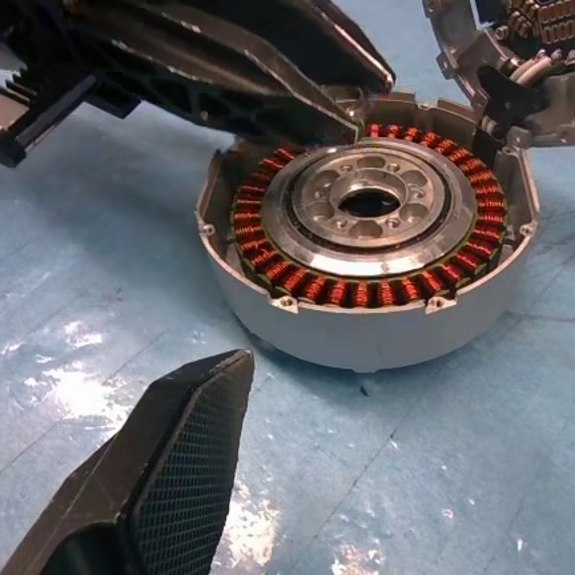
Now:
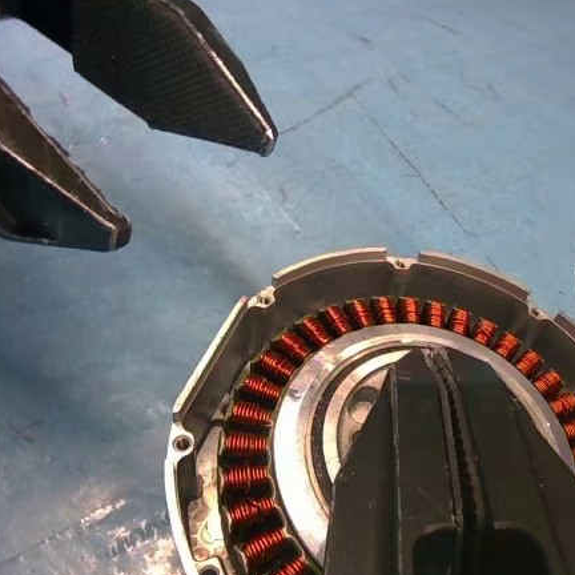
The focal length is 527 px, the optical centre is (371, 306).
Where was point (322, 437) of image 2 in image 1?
[299, 216]
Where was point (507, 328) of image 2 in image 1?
[411, 125]
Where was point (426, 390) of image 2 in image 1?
[337, 135]
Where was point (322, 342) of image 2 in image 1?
[282, 168]
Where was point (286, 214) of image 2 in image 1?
hidden
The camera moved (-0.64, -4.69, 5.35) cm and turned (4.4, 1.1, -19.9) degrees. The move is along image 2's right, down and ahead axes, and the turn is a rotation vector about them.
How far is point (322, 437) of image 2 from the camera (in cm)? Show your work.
Match in image 1: (299, 216)
Lens distortion: small
With the camera's turn undone = (299, 216) rotated by (-4.4, -1.1, 19.9) degrees = (317, 236)
Shift in y = 236 − 437 = -201 px
Pixels from centre = 236 − 306 = -70 px
Depth = (focal length × move down − pixels from centre × move ahead) ÷ shift = (527 × (-4.69) − (-70) × 5.35) ÷ (-201) = (-2471.63 − (-374.5)) ÷ (-201) = -2097.13 ÷ (-201) = 10.4 cm
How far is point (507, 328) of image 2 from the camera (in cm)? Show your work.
Match in image 1: (411, 125)
Lens distortion: small
With the camera's turn undone = (411, 125) rotated by (-4.4, -1.1, 19.9) degrees = (451, 191)
Shift in y = 191 − 328 = -137 px
Pixels from centre = 191 − 306 = -115 px
Depth = (focal length × move down − pixels from centre × move ahead) ÷ shift = (527 × (-4.69) − (-115) × 5.35) ÷ (-137) = (-2471.63 − (-615.25)) ÷ (-137) = -1856.38 ÷ (-137) = 13.6 cm
